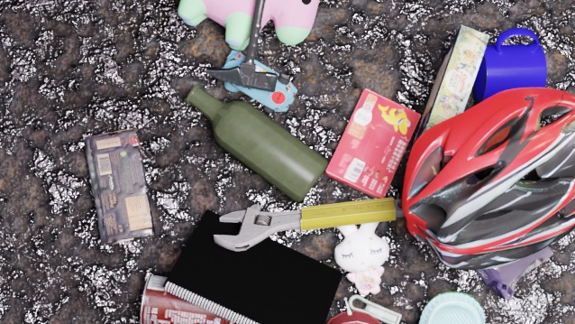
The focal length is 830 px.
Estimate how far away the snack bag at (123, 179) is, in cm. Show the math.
Endpoints: (110, 133), (128, 240)
Physical span ≈ 14.8 cm
Span in the image = √((128 − 110)² + (240 − 133)²) = 109 px
Distance from the camera = focal length × physical span / span in the image = 830 × 14.8 / 109 = 112.7 cm
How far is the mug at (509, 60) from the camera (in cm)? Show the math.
Endpoints: (533, 31), (475, 102)
Physical span ≈ 12.6 cm
Span in the image = √((533 − 475)² + (102 − 31)²) = 92 px
Distance from the camera = focal length × physical span / span in the image = 830 × 12.6 / 92 = 113.7 cm
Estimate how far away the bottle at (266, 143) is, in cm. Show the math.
Endpoints: (189, 91), (315, 184)
Physical span ≈ 21.2 cm
Span in the image = √((315 − 189)² + (184 − 91)²) = 157 px
Distance from the camera = focal length × physical span / span in the image = 830 × 21.2 / 157 = 112.1 cm
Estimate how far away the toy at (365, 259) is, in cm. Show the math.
Endpoints: (363, 223), (363, 295)
Physical span ≈ 9.9 cm
Span in the image = 295 − 223 = 72 px
Distance from the camera = focal length × physical span / span in the image = 830 × 9.9 / 72 = 114.1 cm
